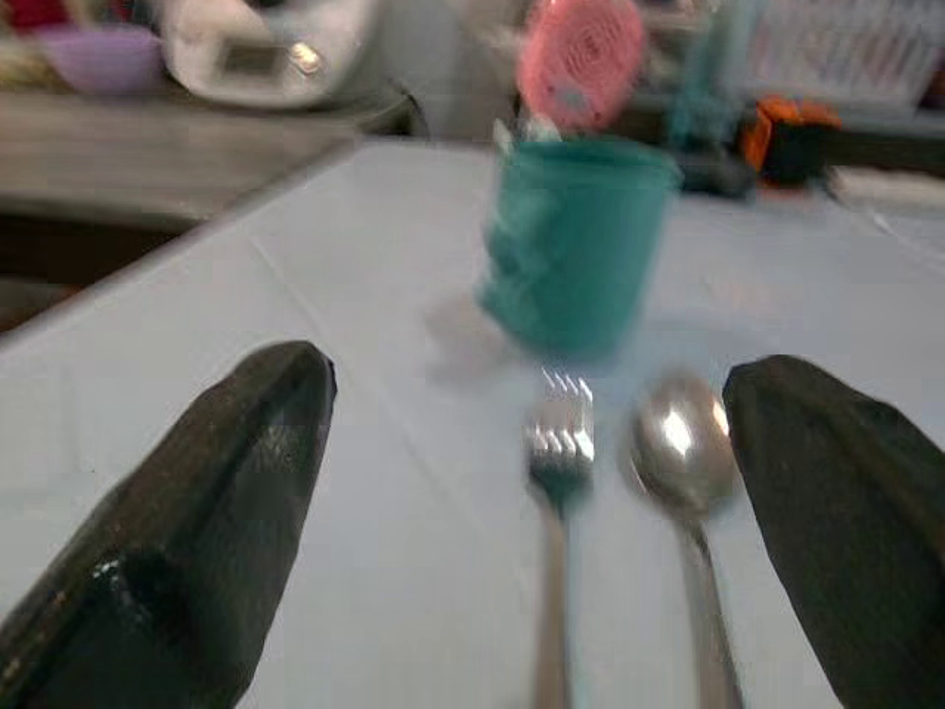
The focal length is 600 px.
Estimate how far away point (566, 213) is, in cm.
23.4
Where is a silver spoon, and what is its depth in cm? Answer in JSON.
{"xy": [681, 446], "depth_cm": 20.7}
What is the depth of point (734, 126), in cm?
63.3
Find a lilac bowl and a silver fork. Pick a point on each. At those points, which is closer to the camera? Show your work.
Lilac bowl: at (107, 59), depth: about 79.9 cm
Silver fork: at (558, 432), depth: about 22.5 cm
Depths: 22.5 < 79.9
Closer: silver fork
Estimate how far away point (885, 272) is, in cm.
42.9
